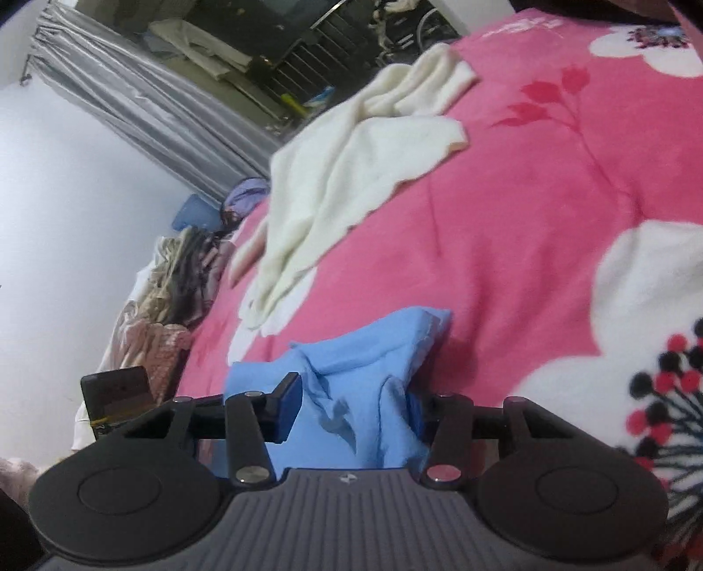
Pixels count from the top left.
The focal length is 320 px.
[request] What's the distance to the grey curtain near [123, 101] from the camera position, in cm? Tell me briefly.
[reply] The depth is 123.5 cm.
[request] The spot at [100, 213] vs the spot at [277, 295]: is the first one nearer the camera? Reply YES or NO.
[reply] NO.
[request] Give me the depth of the spot at [479, 322]. In cm, please. Tell me briefly.
[reply] Depth: 16.6 cm.
[request] Is the spot at [479, 284] out past 30 cm from the camera? Reply YES or NO.
[reply] NO.
[request] Measure the straight-line distance from the spot at [386, 354] to the grey curtain near [123, 101]. In cm, please. Tell me briefly.
[reply] Approximately 199.3 cm.
[request] i need the depth for the spot at [299, 156]
In cm, please. Tell me briefly.
[reply] Somewhere near 48.2 cm.
[request] In terms of distance to the camera, which is greater: the spot at [386, 354] or the spot at [154, 178]? Tell me briefly.
[reply] The spot at [154, 178] lies farther out.
[request] Not the pixel distance, the real one: how far is the spot at [154, 178] from the spot at [277, 295], in cm? Tell me briefly.
[reply] I get 181.6 cm.
